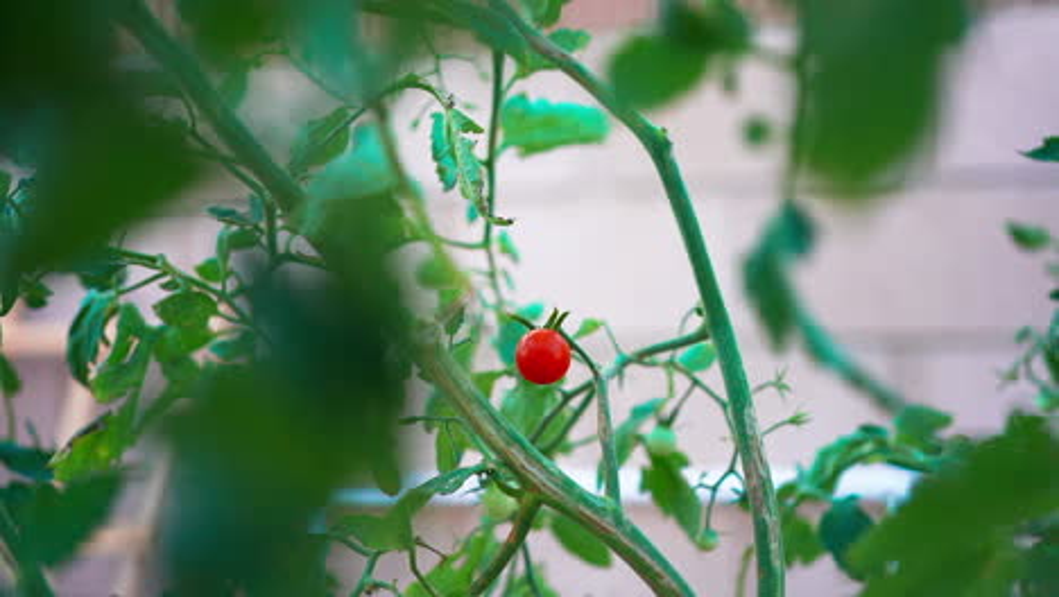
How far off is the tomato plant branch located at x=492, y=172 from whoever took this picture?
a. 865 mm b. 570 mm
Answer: a.
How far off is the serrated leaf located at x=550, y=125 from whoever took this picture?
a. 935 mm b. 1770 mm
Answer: a.
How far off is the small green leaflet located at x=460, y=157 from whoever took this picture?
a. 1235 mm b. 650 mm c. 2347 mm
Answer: b.
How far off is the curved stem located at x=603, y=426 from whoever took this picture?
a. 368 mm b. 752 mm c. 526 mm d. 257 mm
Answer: b.
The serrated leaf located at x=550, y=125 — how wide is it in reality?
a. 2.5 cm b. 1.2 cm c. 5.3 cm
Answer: a.
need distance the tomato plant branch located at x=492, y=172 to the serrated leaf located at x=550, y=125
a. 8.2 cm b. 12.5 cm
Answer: a.
